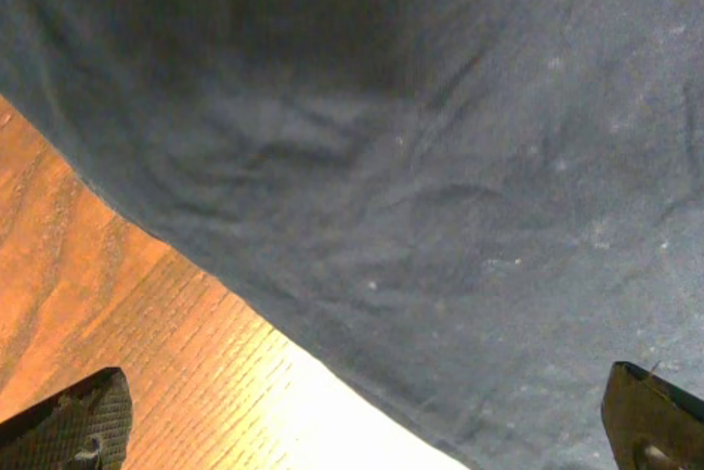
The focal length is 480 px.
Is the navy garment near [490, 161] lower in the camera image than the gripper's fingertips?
nope
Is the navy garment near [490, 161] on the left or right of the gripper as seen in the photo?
right
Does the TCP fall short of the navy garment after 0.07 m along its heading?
yep
